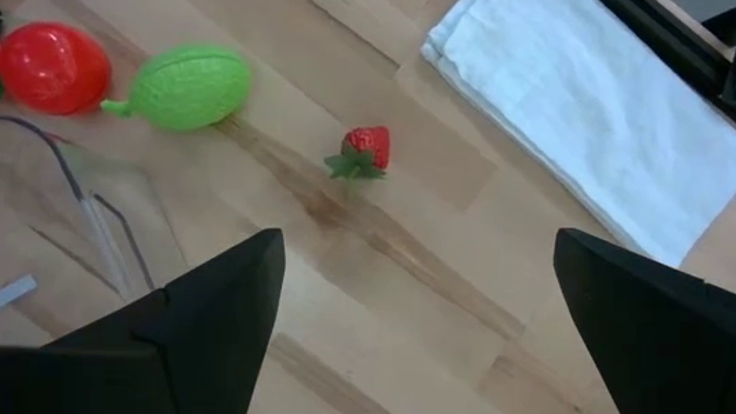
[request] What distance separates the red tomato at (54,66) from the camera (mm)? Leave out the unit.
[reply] 254
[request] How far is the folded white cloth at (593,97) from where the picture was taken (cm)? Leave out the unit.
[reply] 31.6
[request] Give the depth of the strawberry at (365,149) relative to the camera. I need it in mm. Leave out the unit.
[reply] 274
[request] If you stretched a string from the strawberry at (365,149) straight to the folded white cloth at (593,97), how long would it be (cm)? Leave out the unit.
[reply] 16.8
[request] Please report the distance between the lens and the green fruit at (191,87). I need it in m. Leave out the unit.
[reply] 0.256
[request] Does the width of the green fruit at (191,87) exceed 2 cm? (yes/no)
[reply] yes
